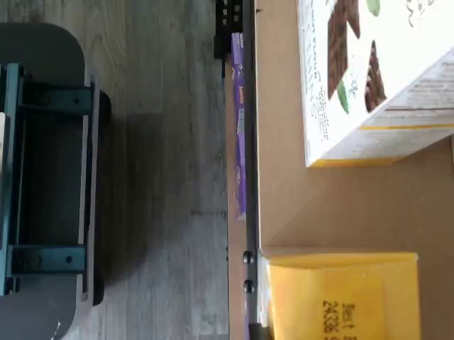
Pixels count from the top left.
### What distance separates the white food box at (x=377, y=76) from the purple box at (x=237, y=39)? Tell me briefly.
Around 64.7 cm.

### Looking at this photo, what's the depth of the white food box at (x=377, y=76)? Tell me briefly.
14.5 cm, roughly.

